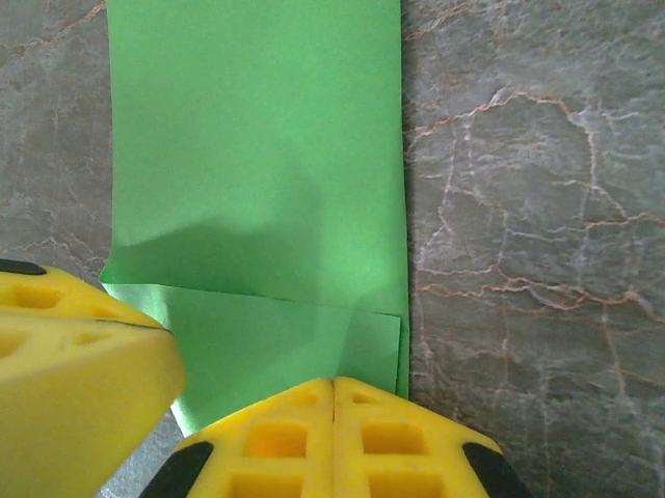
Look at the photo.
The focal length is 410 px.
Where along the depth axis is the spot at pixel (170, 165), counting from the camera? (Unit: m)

0.120

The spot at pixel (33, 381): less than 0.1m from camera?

Yep.

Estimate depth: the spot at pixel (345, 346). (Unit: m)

0.094

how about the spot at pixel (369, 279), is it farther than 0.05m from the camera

Yep.

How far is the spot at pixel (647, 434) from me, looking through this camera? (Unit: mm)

69

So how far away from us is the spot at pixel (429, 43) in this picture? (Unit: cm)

8.7

